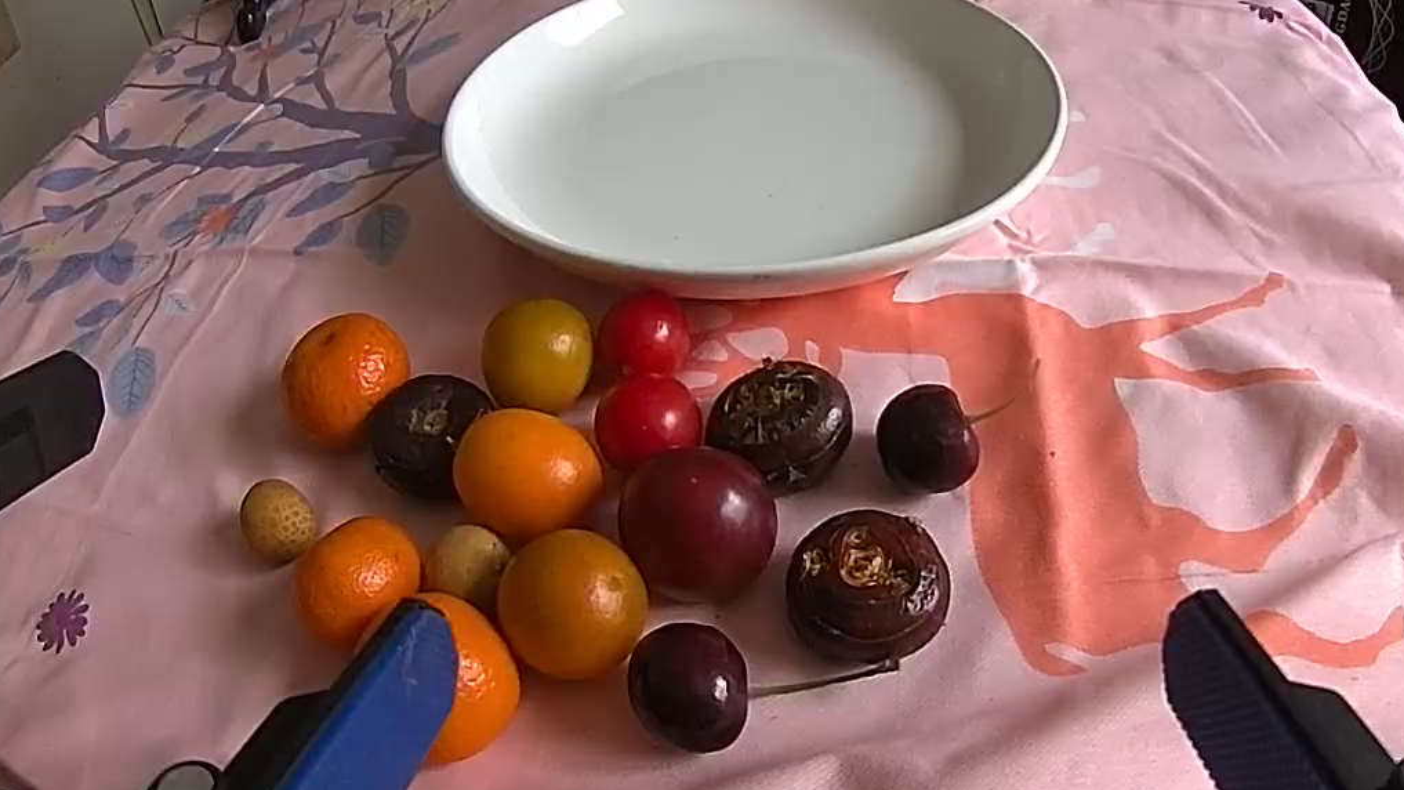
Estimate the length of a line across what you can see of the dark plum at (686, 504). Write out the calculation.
True size ≈ 4.0 cm
Edges: (653, 455), (744, 590)
Apparent size = √((744 − 653)² + (590 − 455)²) = 163 px
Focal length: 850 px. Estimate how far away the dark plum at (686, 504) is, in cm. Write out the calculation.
Distance = focal length × true size ÷ apparent size = 850 × 4.0 ÷ 163 = 20.9 cm
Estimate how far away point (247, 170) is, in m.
0.367
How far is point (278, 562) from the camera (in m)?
0.214
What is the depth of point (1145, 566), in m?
0.214
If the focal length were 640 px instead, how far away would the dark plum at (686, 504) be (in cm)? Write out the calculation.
Distance = focal length × true size ÷ apparent size = 640 × 4.0 ÷ 163 = 15.7 cm
